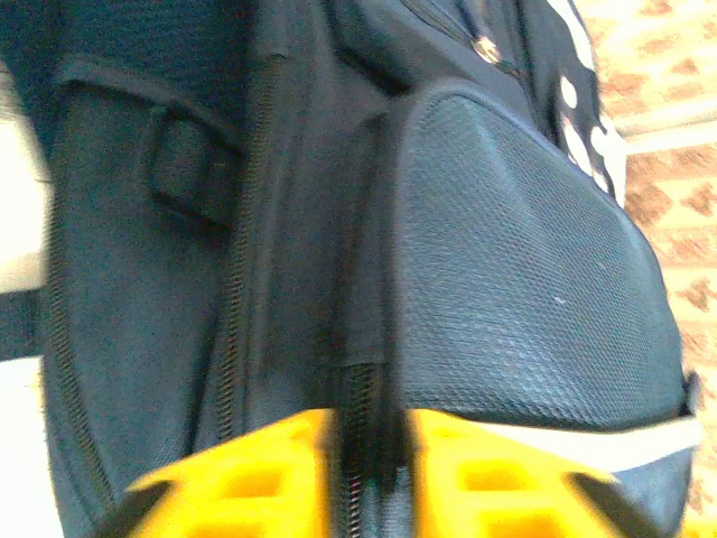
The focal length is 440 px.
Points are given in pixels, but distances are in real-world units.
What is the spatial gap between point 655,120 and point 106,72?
0.768 m

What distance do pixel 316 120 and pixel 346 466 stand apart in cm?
9.8

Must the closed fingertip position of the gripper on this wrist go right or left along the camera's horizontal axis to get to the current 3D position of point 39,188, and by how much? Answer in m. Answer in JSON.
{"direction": "left", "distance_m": 0.122}

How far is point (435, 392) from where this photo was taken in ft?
0.329

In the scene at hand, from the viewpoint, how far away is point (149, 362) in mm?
131

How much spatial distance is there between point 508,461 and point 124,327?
11.7 centimetres

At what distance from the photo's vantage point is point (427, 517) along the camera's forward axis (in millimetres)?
60

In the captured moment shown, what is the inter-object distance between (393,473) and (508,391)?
0.043 m

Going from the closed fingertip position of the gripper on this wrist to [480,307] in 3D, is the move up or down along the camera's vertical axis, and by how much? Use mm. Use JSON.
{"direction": "up", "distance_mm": 24}

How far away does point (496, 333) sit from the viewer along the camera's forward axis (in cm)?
12.2

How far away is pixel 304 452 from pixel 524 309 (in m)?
0.089

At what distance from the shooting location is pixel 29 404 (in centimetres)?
16.2

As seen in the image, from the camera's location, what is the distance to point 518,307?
0.133 metres

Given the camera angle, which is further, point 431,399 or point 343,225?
point 343,225

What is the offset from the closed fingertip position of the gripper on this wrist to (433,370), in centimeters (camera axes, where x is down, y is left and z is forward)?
(-1.1, -1.5, 0.9)

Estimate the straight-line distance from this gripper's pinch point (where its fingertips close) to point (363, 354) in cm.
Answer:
1.6

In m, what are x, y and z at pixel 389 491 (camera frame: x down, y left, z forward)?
(0.045, -0.005, 0.088)

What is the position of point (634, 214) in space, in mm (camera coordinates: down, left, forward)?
(-90, -444, 706)

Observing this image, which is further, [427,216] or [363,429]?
[427,216]

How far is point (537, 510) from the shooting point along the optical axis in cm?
5.7

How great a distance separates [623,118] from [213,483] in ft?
2.613

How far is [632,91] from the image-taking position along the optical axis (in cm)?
60.1

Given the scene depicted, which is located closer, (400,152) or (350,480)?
(350,480)

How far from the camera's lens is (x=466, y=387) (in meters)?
0.107

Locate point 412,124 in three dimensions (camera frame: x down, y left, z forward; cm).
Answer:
(-4.0, -1.4, 12.2)
